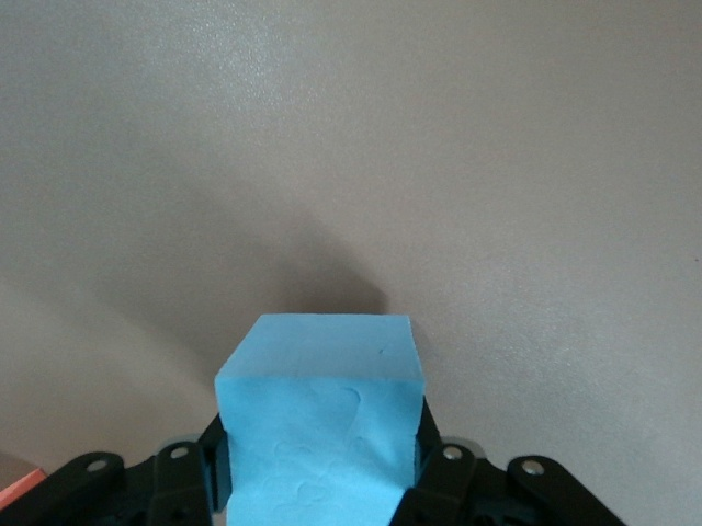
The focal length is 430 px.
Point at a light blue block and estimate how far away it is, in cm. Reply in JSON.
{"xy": [320, 391], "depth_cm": 12.0}
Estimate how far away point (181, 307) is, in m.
0.19
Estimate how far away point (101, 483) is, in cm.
10.1
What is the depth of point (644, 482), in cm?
20.9
